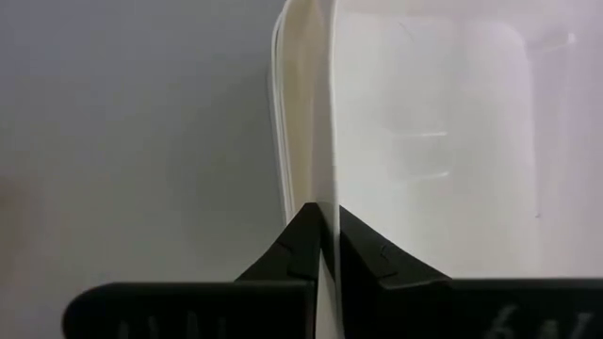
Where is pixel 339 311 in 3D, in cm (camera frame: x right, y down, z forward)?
(1.1, 3.9, 8.5)

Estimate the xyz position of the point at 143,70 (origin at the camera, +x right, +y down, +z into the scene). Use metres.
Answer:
(-0.107, -0.067, 0.208)

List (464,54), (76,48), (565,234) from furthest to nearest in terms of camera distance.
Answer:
(565,234) > (464,54) > (76,48)

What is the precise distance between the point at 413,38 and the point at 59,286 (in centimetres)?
30.4

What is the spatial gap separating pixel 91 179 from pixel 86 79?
0.219ft

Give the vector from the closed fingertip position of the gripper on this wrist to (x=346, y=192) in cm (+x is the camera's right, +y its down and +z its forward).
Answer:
(2.1, -0.3, 10.1)

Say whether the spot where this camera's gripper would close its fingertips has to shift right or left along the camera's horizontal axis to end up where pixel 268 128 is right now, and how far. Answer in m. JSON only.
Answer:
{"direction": "left", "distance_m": 0.034}

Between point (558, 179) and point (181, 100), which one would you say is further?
point (558, 179)

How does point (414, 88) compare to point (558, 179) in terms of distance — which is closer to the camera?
point (414, 88)

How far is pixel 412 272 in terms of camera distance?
6.0 centimetres

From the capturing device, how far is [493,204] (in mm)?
243

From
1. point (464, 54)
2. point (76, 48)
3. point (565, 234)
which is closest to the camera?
point (76, 48)

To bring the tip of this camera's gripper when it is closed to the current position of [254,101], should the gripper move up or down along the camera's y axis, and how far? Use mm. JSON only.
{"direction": "up", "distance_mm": 69}

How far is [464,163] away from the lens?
0.23 meters

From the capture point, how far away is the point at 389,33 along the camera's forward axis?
21.3 centimetres

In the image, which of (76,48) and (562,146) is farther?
(562,146)

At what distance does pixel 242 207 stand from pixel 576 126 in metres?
0.29

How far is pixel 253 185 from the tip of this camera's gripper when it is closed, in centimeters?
13.7

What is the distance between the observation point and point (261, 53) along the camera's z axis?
0.23 m

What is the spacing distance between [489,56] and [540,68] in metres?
0.05

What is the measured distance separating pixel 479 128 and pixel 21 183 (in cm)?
32.7

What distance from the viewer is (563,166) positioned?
263mm

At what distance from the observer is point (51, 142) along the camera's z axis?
0.20m

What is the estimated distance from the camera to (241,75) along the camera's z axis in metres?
0.22

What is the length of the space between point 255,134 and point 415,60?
0.13m

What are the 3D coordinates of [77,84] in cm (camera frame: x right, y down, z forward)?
(-14.7, -5.6, 20.1)

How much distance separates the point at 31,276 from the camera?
208 mm
